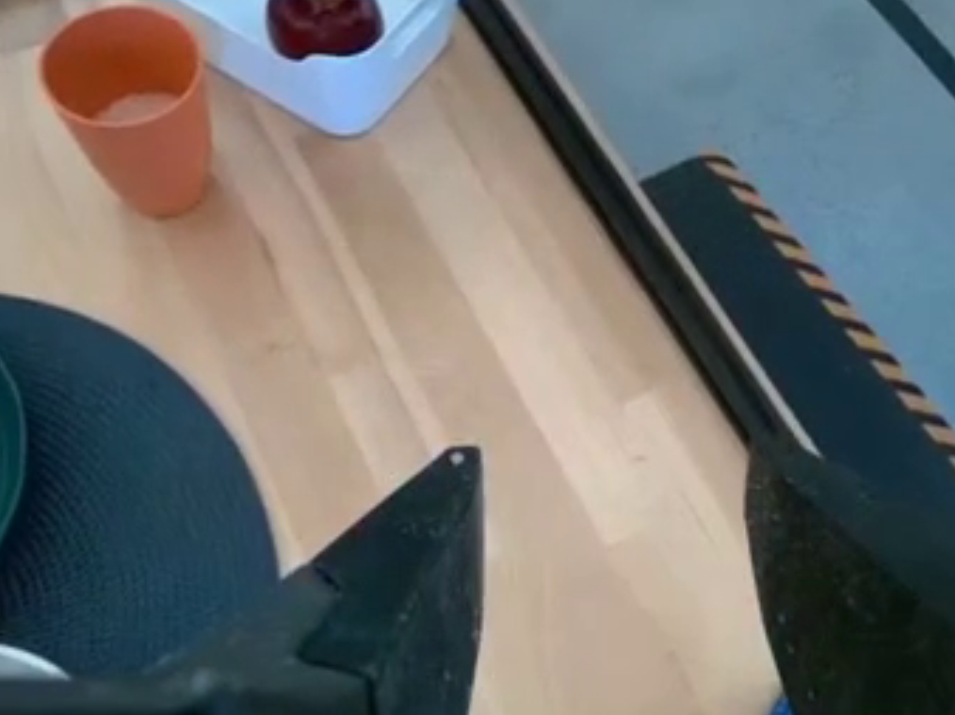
- To blur out the cup for privacy, which half of the image can stay sharp, right or left? Answer in JSON.
- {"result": "right"}
- Swinging the camera to the left, is the cup lost from view earlier or later than the middle of the current shot? Answer in JSON.
- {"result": "later"}
